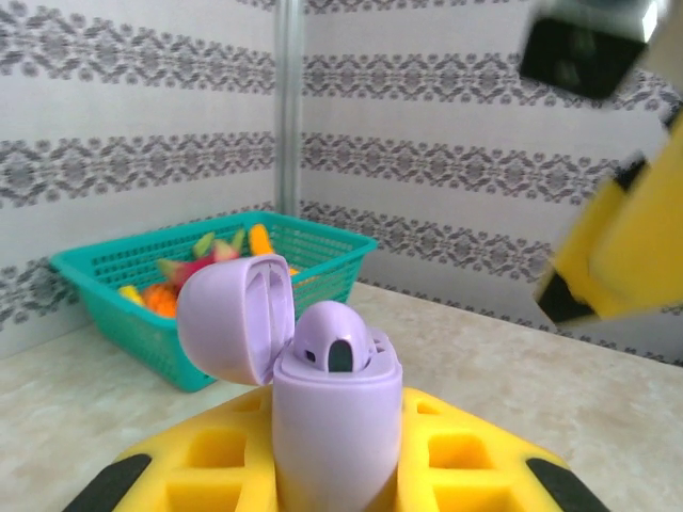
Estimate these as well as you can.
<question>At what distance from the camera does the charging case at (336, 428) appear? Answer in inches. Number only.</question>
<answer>2.2</answer>
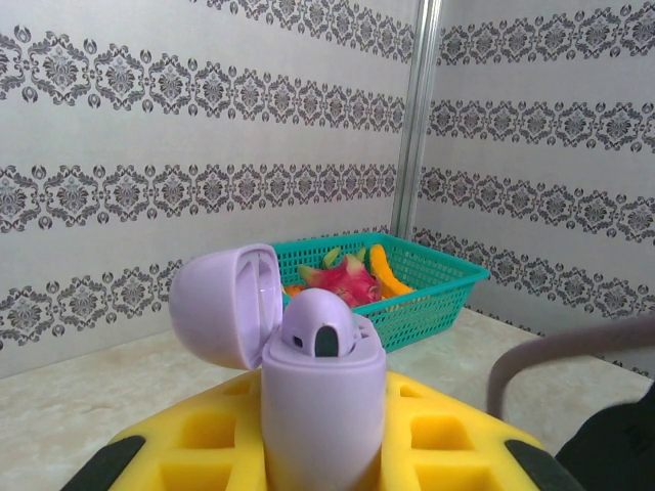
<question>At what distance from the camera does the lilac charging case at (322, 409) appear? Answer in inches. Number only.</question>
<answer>2.2</answer>
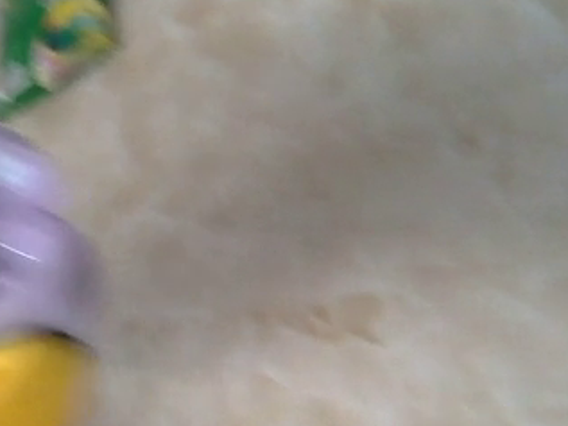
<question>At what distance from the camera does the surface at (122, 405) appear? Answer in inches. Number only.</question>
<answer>16.3</answer>
